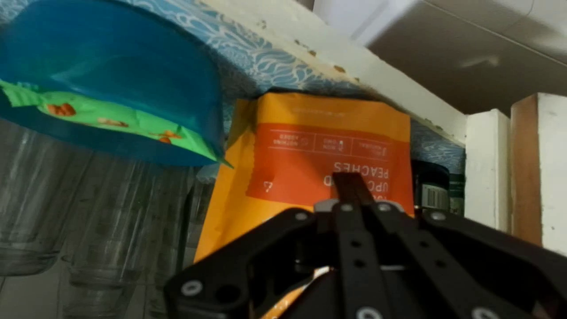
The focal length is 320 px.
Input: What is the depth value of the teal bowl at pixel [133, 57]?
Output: about 13.0 cm
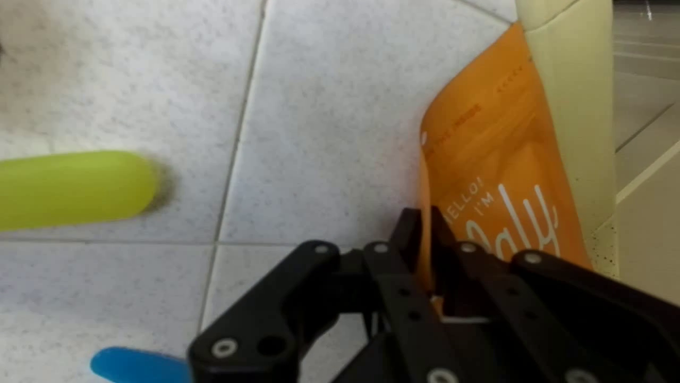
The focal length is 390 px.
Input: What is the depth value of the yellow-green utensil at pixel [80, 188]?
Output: about 11.4 cm
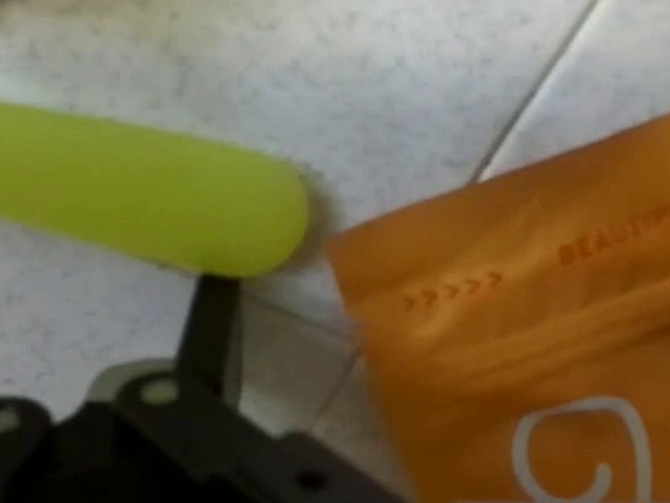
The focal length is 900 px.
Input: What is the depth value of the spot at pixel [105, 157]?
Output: about 13.7 cm
